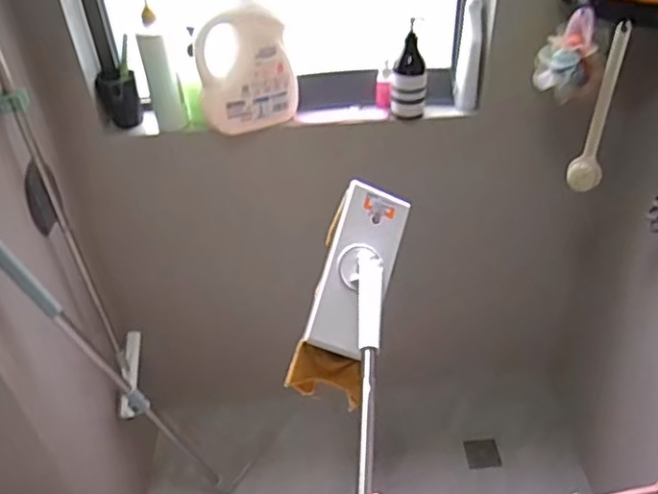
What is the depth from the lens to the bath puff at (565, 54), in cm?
119.7
